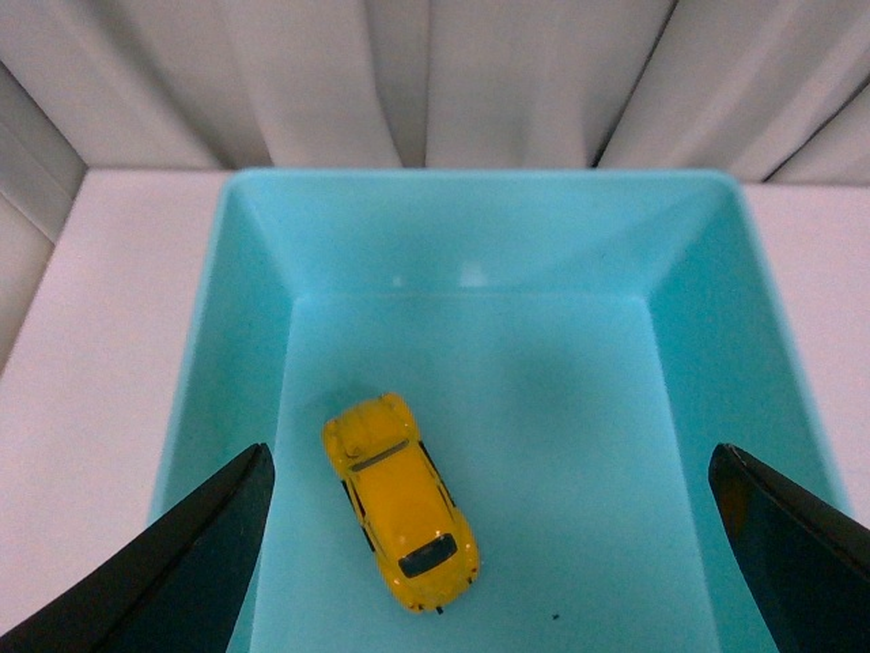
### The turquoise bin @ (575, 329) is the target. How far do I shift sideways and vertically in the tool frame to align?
0.079m to the right, 0.097m down

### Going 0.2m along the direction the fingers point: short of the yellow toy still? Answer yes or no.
no

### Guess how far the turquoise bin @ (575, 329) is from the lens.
about 0.338m

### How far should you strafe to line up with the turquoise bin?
0.079m to the right

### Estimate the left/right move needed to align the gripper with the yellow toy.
0.016m to the left

